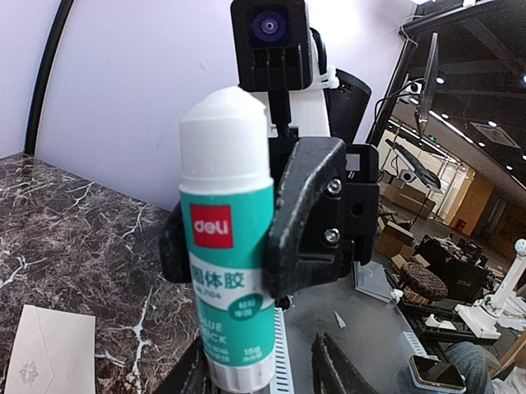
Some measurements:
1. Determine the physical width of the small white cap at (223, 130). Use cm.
1.9 centimetres
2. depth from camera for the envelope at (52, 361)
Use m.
0.235 metres
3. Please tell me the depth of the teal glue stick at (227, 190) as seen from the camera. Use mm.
58 millimetres
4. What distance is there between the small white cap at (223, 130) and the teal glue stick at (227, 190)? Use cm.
1.2 centimetres
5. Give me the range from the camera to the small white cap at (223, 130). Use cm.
5.7 centimetres
